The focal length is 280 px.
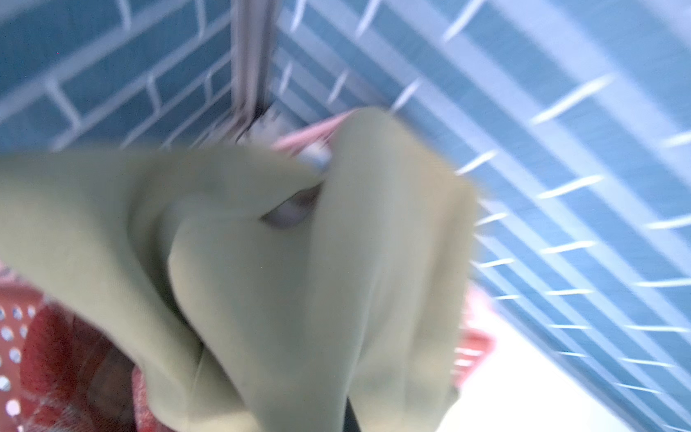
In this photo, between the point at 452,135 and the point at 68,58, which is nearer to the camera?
the point at 68,58

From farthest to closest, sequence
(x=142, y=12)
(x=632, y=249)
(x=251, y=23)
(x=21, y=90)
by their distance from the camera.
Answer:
(x=251, y=23) → (x=632, y=249) → (x=142, y=12) → (x=21, y=90)

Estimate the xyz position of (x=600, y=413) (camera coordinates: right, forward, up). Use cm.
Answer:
(34.9, 40.1, -25.5)

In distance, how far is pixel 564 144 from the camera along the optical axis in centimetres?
22.3

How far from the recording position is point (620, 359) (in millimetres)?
365

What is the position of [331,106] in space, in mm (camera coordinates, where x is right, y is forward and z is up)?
(-18, 319, 115)

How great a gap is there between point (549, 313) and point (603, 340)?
5.8 cm

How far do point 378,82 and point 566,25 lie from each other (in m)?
0.131

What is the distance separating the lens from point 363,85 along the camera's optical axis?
277 mm

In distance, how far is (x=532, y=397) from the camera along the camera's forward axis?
0.365 metres

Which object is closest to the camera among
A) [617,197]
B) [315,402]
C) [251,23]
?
[315,402]

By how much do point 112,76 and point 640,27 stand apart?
0.338m

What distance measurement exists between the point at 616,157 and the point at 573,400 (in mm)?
344

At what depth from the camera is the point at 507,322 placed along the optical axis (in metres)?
0.390

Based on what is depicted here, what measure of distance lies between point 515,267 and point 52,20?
0.457 meters

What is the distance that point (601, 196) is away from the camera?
237mm

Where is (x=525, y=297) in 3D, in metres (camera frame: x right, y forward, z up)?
(0.232, 0.378, -0.100)

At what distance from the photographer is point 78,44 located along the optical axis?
0.174m

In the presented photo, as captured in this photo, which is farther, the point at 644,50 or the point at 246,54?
the point at 246,54

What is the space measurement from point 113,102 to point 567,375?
0.605 metres

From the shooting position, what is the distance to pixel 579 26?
0.578ft

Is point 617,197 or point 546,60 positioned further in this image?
point 617,197

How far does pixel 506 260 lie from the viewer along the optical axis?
0.346 m
